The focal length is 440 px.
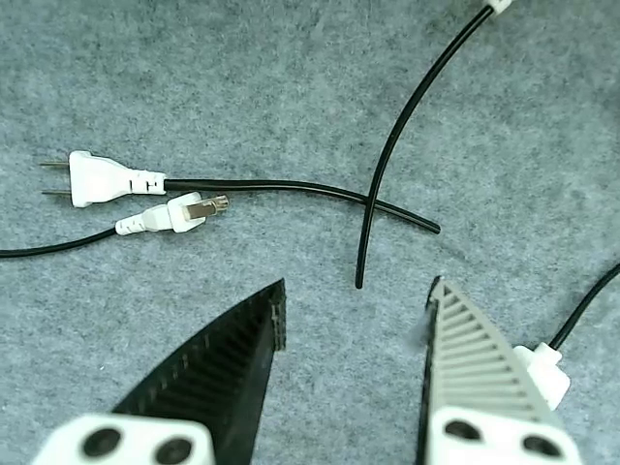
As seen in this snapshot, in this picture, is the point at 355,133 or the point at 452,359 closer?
the point at 452,359

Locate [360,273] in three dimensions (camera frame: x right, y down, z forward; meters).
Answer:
(0.024, 0.019, 0.203)

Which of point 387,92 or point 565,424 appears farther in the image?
point 565,424

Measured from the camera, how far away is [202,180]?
0.191 metres

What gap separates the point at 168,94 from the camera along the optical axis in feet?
0.613

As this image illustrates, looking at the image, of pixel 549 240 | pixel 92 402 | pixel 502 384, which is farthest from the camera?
pixel 92 402

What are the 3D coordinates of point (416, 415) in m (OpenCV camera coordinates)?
(0.059, 0.101, 0.243)

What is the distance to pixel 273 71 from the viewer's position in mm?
184

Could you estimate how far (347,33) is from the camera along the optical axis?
0.588ft

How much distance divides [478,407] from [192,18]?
0.564ft

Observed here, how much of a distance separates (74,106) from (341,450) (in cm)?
22.5

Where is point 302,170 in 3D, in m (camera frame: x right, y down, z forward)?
(-0.003, -0.028, 0.197)

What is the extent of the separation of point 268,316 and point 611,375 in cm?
21.5

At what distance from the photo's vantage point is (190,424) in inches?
3.07

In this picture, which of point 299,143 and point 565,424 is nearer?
point 299,143

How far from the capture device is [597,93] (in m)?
0.187

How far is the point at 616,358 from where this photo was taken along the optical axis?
9.06 inches

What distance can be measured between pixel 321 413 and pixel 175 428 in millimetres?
184

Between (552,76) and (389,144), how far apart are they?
7.6 cm

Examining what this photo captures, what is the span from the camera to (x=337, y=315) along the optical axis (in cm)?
22.2

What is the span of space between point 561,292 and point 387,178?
106 mm

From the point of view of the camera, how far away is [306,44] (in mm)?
180

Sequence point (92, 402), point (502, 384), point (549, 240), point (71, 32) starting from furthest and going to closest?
point (92, 402)
point (549, 240)
point (71, 32)
point (502, 384)
